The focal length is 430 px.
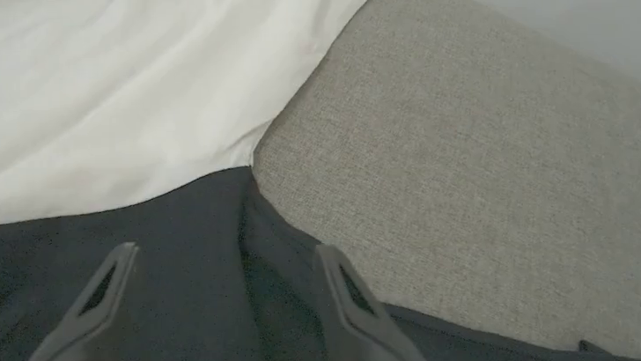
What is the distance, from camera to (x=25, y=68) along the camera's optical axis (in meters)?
0.207

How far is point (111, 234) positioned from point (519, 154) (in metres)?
0.242

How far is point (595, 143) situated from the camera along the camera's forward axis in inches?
12.76

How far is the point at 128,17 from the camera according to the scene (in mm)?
245

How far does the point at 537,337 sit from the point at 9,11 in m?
0.334

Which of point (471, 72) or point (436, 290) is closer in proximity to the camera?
point (436, 290)

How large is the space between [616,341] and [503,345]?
72 mm

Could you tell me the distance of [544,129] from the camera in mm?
313

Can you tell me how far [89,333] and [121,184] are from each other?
0.446 feet

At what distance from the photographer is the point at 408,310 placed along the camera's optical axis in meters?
0.217

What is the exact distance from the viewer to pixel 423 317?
8.55 inches

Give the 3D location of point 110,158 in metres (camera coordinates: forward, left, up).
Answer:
(0.197, 0.101, 0.011)

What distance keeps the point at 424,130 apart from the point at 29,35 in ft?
0.766

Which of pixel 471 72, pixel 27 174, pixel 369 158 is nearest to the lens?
pixel 27 174

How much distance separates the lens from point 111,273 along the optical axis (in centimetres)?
8.7

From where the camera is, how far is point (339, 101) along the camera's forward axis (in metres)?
0.265

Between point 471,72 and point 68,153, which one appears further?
point 471,72

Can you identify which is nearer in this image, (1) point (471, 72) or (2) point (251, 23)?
(2) point (251, 23)

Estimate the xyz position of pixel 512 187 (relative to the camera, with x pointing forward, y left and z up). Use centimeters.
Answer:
(27.6, -10.7, -0.4)

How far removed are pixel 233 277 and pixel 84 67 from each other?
0.456 feet

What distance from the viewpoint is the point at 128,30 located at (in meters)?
0.240

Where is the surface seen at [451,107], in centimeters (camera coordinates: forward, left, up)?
(29.4, -7.8, 4.5)

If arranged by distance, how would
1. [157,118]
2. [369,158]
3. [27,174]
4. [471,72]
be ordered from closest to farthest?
[27,174], [157,118], [369,158], [471,72]
